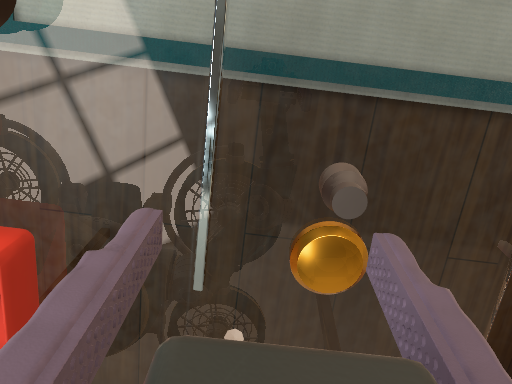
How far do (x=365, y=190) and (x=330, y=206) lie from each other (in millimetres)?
29

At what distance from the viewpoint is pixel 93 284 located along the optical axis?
0.111 metres

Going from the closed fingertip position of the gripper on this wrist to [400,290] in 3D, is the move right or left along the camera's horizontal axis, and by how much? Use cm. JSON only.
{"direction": "right", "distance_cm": 4.0}

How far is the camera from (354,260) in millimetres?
362

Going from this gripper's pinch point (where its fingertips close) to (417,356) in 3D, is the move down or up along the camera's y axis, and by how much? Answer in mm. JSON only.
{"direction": "down", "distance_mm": 24}

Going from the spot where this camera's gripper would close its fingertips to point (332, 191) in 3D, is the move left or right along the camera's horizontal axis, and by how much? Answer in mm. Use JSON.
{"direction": "right", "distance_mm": 54}

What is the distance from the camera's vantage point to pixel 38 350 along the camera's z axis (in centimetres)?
8.7

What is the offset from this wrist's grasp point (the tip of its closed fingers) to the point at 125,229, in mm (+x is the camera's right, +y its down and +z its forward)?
(-48, -6, -23)

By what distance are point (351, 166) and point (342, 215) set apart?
0.048 m

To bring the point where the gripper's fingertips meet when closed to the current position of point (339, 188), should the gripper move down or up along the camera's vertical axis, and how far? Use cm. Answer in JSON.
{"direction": "up", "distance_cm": 2.1}

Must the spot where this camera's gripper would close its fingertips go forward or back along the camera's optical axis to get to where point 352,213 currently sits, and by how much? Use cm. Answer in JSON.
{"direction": "forward", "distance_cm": 15.1}

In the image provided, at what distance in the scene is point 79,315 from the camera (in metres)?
0.100

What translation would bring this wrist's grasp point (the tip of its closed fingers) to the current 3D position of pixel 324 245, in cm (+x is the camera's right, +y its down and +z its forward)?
(5.3, 2.6, 19.1)

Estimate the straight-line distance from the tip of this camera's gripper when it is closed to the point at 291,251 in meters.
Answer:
0.209

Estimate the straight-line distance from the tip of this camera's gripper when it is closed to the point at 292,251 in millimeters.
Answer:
208

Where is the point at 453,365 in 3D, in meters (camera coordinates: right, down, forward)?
(0.045, 0.039, 0.097)

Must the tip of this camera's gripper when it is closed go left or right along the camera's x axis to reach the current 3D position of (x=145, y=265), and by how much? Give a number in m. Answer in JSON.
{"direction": "left", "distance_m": 0.041}

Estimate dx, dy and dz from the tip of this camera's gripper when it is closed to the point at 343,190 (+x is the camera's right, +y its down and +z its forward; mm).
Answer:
(60, -20, 145)

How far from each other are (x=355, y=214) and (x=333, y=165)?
0.050m

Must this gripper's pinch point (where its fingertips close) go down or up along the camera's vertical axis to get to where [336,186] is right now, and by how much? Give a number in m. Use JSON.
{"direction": "up", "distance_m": 0.023}
